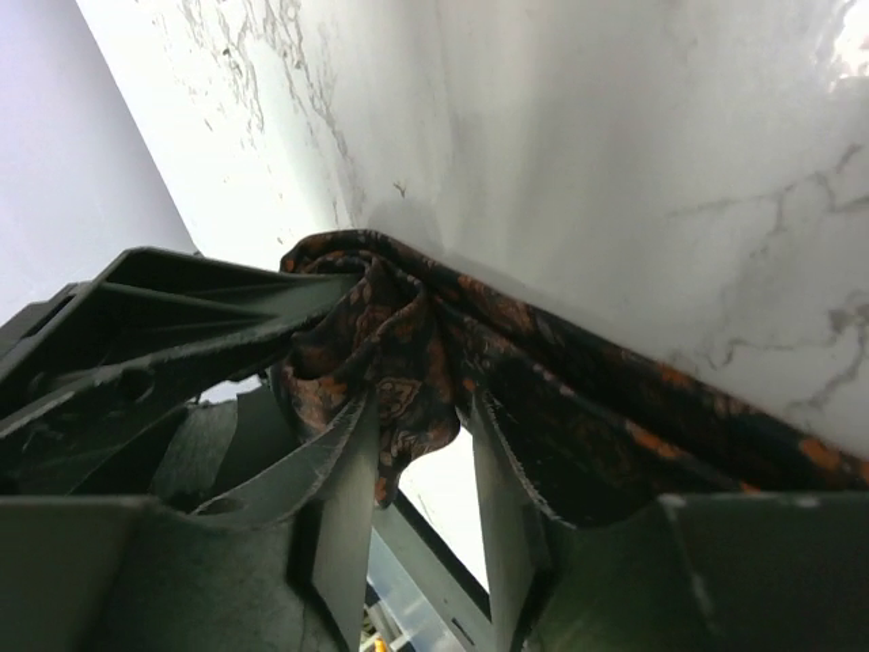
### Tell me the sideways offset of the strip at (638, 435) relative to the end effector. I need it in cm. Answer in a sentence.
Centering the tool tip on the strip at (638, 435) calls for a sideways translation of 4.1 centimeters right.

